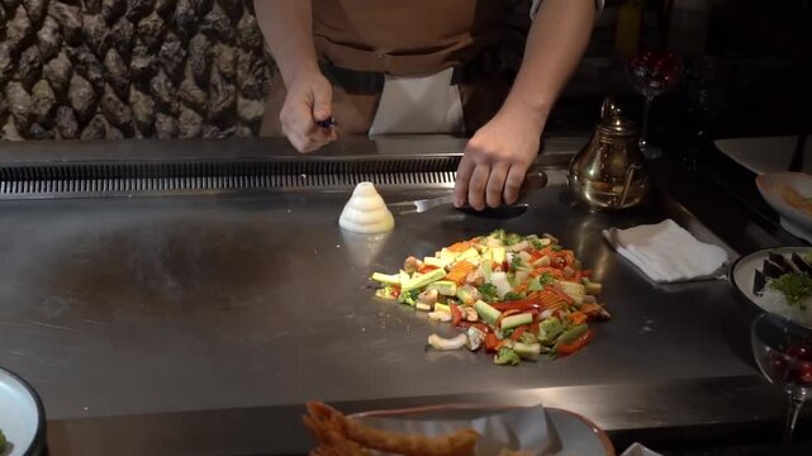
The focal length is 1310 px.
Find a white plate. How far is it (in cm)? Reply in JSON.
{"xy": [765, 152], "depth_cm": 210.5}
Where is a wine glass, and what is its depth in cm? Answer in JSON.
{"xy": [784, 361], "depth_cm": 141.3}
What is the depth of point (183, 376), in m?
1.533
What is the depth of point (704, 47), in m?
2.568
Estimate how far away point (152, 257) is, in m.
1.776
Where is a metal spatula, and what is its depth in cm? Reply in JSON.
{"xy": [432, 203], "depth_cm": 193.0}
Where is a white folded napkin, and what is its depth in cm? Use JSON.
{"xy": [666, 252], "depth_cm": 179.2}
